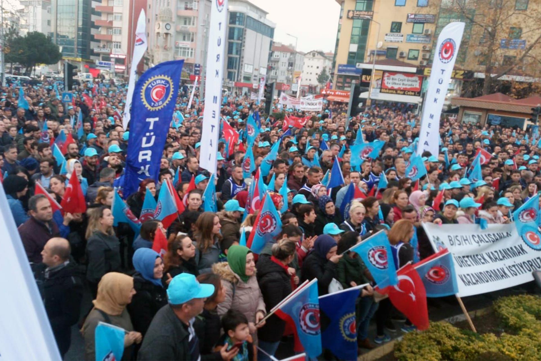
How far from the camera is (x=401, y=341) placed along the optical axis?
15.6 feet

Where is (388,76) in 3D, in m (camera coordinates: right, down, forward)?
(13.96, -12.26, 50.50)

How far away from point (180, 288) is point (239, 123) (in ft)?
46.8

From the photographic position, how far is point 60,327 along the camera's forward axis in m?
3.50

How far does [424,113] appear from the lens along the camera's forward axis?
10516 millimetres

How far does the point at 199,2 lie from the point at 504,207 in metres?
77.9

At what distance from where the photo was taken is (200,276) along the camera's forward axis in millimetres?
3252

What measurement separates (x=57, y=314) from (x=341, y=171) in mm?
5769

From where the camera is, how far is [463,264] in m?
5.64

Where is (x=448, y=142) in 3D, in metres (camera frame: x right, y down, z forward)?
(6.99, -1.51, 16.83)

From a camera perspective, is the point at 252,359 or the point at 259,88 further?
the point at 259,88

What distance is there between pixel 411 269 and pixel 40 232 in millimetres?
3819

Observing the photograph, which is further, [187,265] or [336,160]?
[336,160]

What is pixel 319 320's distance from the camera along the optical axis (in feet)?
12.8

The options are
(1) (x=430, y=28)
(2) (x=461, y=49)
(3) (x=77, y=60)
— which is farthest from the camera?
(3) (x=77, y=60)

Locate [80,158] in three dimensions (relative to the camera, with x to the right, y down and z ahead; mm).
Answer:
(-3859, -454, 8672)

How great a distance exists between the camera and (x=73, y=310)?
353 centimetres

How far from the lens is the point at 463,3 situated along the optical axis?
34281 mm

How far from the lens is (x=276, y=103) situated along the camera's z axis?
3653 cm

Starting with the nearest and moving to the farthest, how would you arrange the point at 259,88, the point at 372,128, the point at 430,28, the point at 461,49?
the point at 372,128, the point at 259,88, the point at 461,49, the point at 430,28

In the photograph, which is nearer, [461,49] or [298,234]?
[298,234]

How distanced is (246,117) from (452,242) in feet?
51.5

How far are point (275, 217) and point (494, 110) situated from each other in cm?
2612
